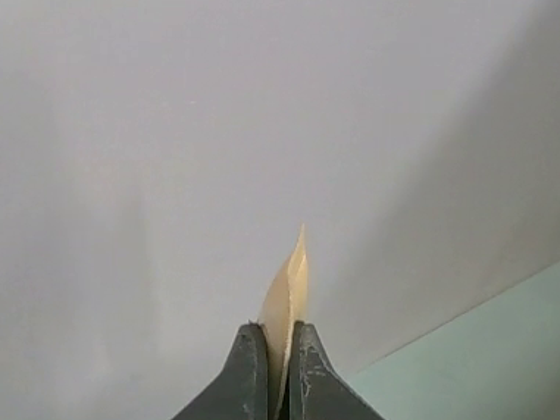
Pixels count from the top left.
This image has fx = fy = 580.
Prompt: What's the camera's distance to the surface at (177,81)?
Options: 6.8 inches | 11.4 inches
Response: 11.4 inches

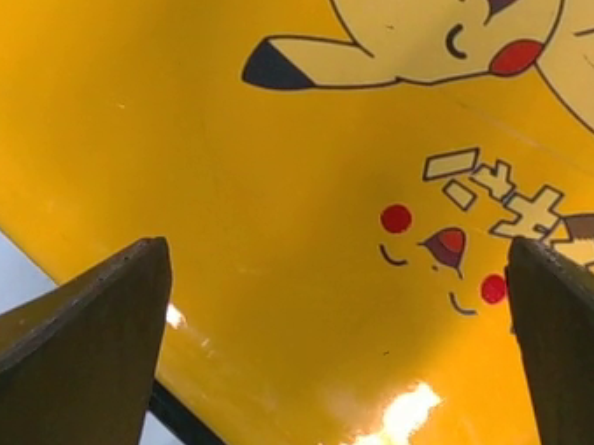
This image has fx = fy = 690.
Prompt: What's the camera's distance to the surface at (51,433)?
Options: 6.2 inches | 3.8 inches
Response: 3.8 inches

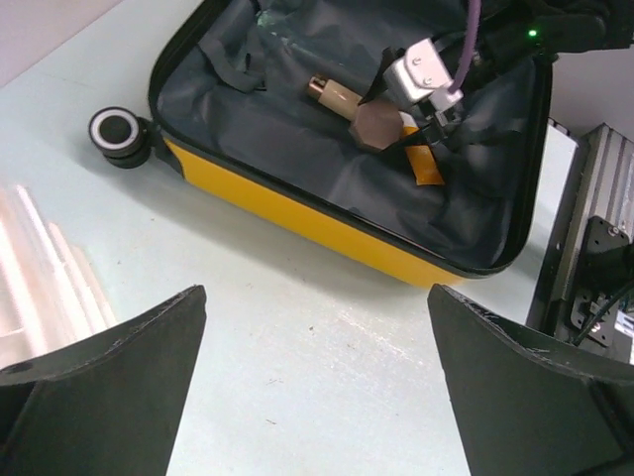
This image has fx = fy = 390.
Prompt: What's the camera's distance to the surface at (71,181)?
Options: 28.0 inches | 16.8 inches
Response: 16.8 inches

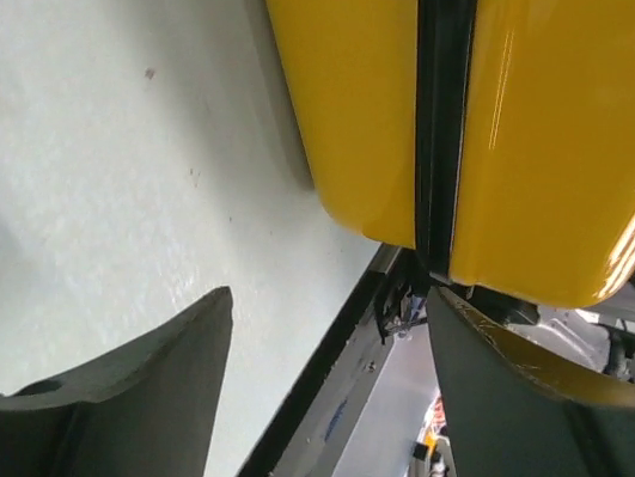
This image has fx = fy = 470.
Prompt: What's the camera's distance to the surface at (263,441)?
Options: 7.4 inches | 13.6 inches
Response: 13.6 inches

